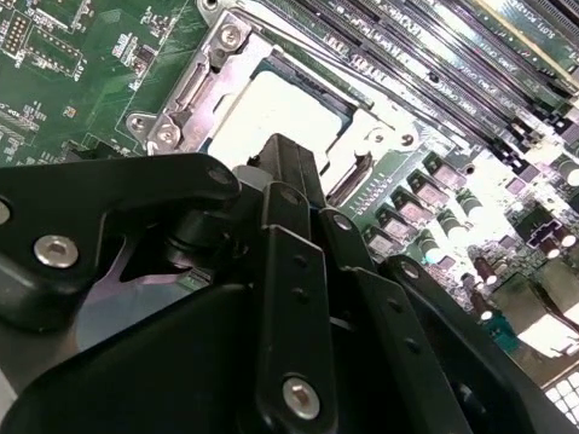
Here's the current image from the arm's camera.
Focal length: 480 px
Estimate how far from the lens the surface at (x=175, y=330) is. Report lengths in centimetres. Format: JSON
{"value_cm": 7.4}
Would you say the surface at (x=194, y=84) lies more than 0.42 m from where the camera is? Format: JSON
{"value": false}
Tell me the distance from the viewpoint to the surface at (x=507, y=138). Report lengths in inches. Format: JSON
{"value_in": 7.7}
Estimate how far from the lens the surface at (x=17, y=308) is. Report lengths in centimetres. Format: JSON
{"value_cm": 6.6}
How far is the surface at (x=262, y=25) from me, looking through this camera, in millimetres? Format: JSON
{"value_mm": 169}
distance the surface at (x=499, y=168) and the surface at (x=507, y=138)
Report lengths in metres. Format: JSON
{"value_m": 0.018}
